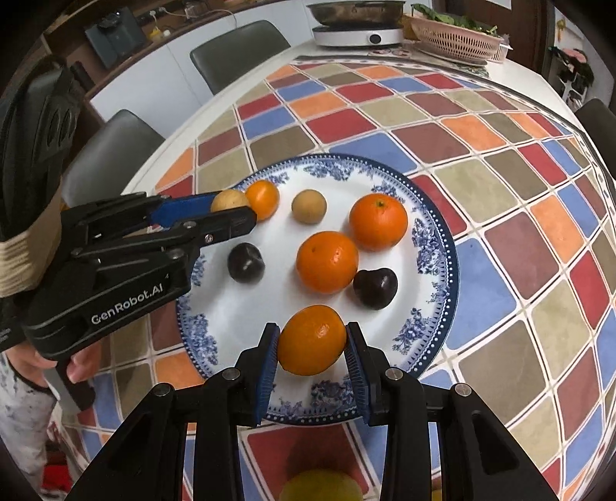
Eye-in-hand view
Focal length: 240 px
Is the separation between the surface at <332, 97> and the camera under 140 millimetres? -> no
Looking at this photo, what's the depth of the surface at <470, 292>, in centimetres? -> 14.1 centimetres
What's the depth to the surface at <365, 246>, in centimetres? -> 15.8 centimetres
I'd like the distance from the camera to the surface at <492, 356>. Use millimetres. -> 119 millimetres
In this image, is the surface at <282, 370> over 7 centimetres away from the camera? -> yes
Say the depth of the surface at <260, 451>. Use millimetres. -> 125 millimetres
